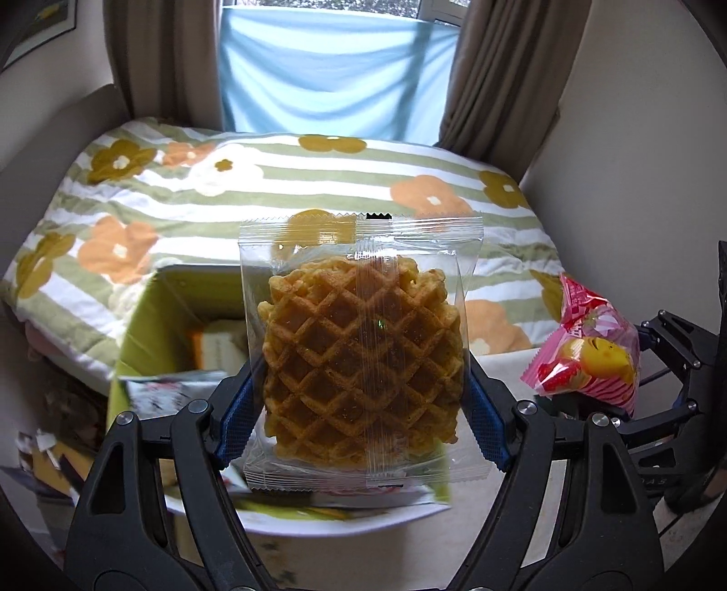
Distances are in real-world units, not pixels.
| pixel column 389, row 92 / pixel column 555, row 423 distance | 136.3 cm |
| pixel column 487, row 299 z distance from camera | 68.6 cm |
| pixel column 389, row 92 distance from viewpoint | 107.4 cm |
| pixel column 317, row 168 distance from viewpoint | 91.2 cm |
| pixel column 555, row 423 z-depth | 6.3 cm |
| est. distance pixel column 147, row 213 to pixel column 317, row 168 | 59.6 cm |
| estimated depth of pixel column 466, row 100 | 99.8 cm |
